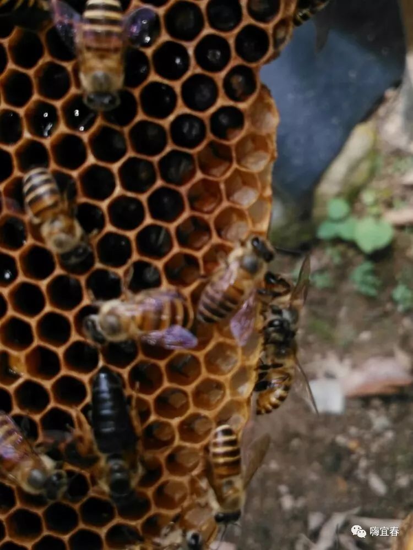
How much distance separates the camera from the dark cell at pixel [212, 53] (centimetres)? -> around 11.8 centimetres
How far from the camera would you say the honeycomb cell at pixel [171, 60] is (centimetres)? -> around 11.8 centimetres
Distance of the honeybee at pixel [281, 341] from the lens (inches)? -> around 5.0 inches
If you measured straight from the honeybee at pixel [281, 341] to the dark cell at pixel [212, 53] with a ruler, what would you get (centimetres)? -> around 3.4 centimetres
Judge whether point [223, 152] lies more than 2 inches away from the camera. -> yes
